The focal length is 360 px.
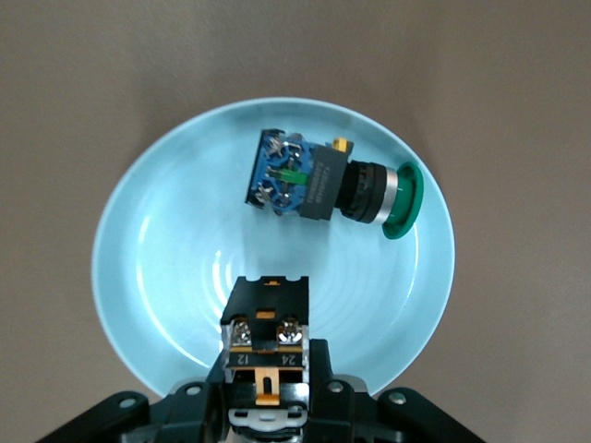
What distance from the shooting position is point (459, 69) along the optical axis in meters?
0.181

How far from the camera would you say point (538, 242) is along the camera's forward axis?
0.220 meters

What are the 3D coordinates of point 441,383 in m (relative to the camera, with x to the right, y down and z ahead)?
(0.100, 0.110, 0.247)

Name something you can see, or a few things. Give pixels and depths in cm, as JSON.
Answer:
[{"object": "orange switch", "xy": [266, 315], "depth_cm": 12.1}, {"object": "green cap", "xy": [404, 201], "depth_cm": 16.8}, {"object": "plate", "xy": [175, 276], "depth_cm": 19.3}]

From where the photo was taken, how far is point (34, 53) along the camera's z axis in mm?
155

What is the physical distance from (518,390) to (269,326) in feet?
0.779

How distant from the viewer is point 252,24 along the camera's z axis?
6.42 inches

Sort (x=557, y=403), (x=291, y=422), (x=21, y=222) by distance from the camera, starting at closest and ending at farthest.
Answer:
(x=291, y=422) → (x=21, y=222) → (x=557, y=403)

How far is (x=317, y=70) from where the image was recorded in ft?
0.568

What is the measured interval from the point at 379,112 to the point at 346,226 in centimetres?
6.2

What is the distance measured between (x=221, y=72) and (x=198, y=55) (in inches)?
0.48

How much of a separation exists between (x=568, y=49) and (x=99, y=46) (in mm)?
231

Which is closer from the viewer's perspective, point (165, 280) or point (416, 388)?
point (165, 280)

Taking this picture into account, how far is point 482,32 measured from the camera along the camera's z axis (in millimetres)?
177

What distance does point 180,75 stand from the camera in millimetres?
166

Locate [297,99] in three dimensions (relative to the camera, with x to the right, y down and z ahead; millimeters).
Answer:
(0, -54, 154)

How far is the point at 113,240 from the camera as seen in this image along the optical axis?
6.73 inches

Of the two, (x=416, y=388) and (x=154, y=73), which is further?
(x=416, y=388)
